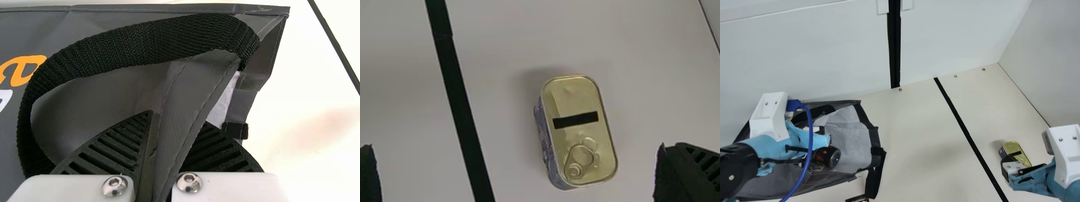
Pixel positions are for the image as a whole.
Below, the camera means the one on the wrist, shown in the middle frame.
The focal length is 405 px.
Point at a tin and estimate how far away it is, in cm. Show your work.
Pixel: (578, 136)
Opposite edges: (561, 76), (586, 184)
Size in pixels = √((586 - 561)² + (184 - 76)²) = 111 px
True size ≈ 10.1 cm
Depth = focal length × true size / size in pixels = 405 × 10.1 / 111 = 36.9 cm
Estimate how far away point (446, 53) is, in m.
0.40
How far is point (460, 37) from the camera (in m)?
0.41
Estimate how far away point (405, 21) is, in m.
0.40
